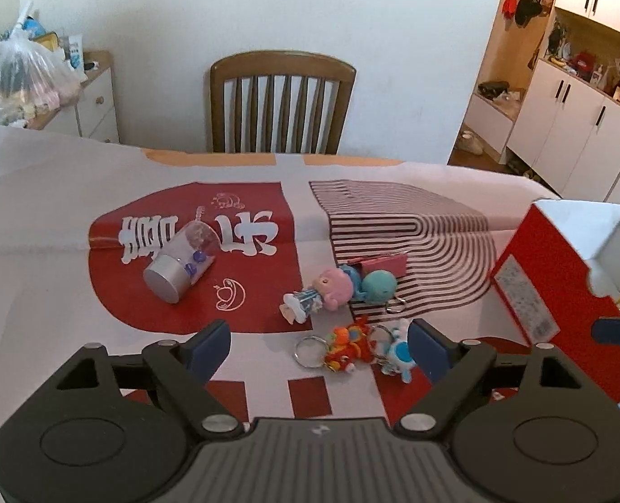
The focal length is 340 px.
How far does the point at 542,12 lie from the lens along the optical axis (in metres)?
1.73

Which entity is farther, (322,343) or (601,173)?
(601,173)

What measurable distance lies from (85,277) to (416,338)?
0.29m

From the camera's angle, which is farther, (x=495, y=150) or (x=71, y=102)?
(x=495, y=150)

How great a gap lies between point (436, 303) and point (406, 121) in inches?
40.29

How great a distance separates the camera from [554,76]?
1.62 metres

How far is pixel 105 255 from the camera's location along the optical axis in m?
0.29

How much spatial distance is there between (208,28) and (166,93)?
240 millimetres

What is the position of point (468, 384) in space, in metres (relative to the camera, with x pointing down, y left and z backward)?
(0.033, -0.038, -0.072)

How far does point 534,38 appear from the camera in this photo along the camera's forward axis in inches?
75.90

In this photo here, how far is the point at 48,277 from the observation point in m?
0.26

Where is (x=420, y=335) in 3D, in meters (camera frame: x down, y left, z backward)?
(0.034, -0.044, -0.127)

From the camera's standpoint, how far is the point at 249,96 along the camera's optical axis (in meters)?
0.95

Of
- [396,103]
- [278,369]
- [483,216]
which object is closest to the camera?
[278,369]

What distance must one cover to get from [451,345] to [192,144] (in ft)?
3.62

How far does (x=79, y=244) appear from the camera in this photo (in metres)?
0.29

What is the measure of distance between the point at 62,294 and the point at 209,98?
0.87 metres

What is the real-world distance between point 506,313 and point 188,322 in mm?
307

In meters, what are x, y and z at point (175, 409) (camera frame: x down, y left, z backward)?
(0.037, 0.031, -0.067)

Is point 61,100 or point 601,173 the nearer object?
point 61,100

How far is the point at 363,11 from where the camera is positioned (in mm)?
828

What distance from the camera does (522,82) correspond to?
216.9cm

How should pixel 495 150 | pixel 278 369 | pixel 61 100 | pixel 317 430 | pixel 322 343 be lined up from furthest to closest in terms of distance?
pixel 495 150, pixel 61 100, pixel 322 343, pixel 278 369, pixel 317 430
